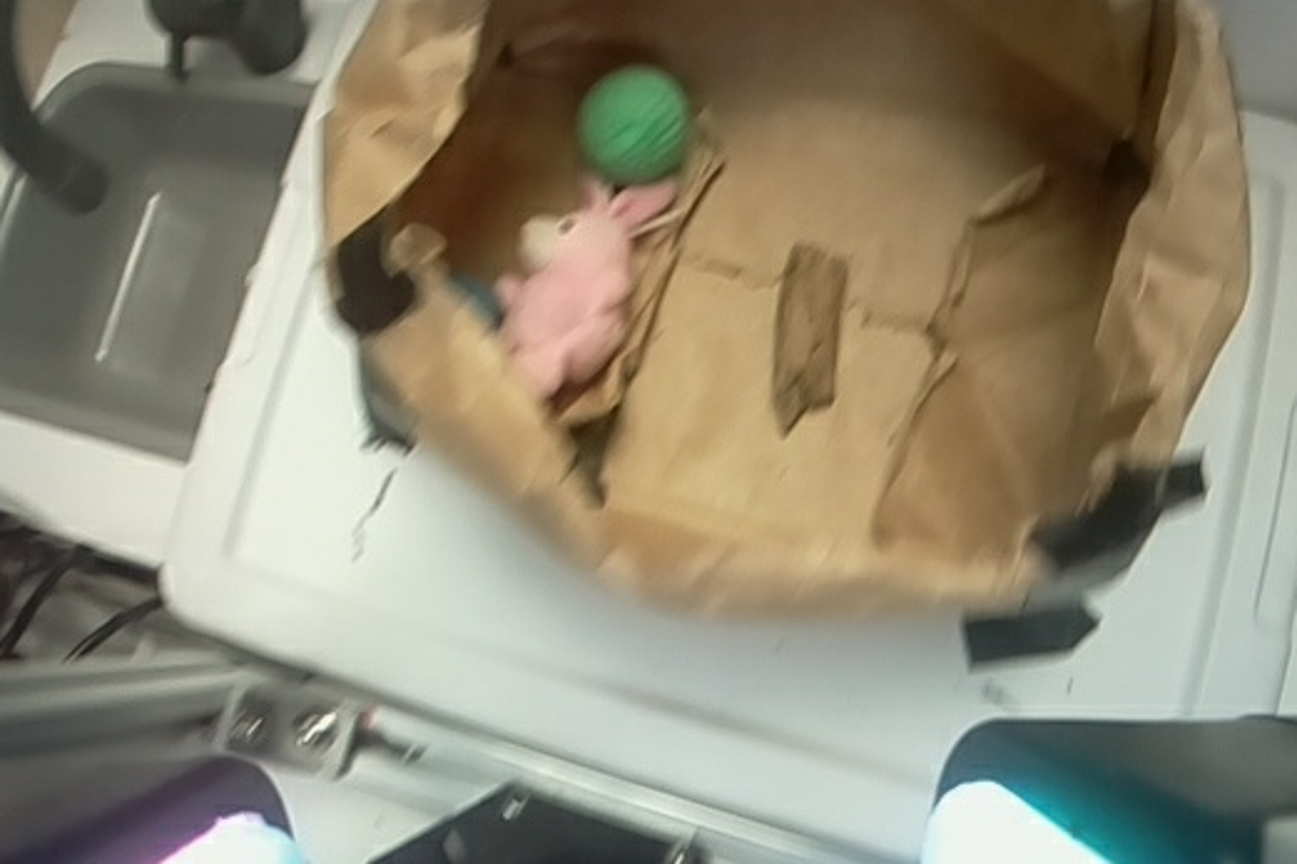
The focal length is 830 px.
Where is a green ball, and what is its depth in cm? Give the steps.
Location: (638, 108)
Endpoints: (634, 65), (634, 183)
Apparent size = 183 - 65 = 118 px
Actual size ~ 3.9 cm
Distance = focal length * actual size / apparent size = 830 * 3.9 / 118 = 27.4 cm
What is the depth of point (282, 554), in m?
0.324
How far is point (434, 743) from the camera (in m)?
0.304
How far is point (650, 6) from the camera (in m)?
0.295
